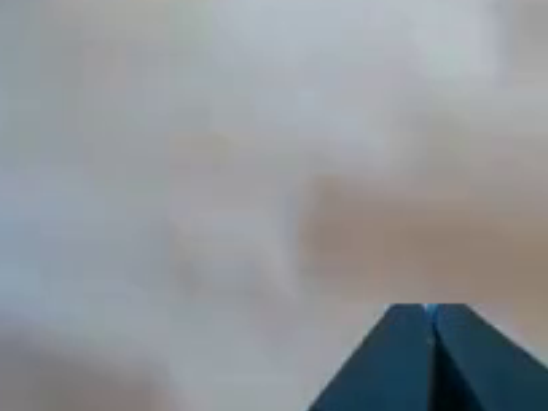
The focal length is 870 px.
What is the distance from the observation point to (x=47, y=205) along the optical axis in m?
0.33

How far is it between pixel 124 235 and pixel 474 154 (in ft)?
0.40

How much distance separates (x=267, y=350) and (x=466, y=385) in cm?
19.0

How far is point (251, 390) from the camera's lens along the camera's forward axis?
0.872 ft

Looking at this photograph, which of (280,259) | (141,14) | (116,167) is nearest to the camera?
(280,259)

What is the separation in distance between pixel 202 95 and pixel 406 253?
10.2cm

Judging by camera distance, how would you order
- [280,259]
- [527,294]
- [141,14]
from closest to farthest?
[527,294], [280,259], [141,14]

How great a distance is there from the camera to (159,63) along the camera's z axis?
33.3 centimetres

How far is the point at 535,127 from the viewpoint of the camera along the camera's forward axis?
0.27 m

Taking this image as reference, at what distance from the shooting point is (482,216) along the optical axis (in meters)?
0.26

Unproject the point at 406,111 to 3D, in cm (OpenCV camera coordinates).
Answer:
(4.4, -3.1, 28.4)

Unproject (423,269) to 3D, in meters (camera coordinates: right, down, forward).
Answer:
(0.045, 0.019, 0.260)

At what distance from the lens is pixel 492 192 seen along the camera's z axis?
26.2 cm

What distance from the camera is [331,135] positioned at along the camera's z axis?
291mm

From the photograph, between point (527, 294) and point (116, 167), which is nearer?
point (527, 294)

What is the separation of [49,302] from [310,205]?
0.10 m

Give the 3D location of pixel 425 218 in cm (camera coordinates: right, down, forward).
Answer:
(4.7, 0.4, 26.7)

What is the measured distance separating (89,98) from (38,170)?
0.03 meters

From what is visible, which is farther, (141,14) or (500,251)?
(141,14)

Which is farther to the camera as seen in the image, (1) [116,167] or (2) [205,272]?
(1) [116,167]

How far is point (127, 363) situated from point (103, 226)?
0.05 m

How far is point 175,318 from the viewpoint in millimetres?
286

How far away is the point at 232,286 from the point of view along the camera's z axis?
283 millimetres
